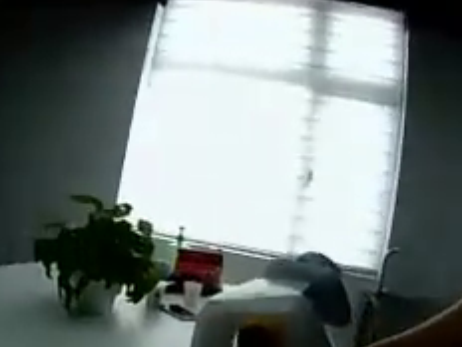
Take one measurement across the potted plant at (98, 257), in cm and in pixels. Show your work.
True size: about 32.8 cm
Opposite edges: (61, 223), (142, 297)
Size in pixels = sqrt((142 - 61)^2 + (297 - 223)^2) = 110 px
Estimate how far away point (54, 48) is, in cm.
290.0
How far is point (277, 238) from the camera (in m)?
2.64
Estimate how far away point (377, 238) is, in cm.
249.2
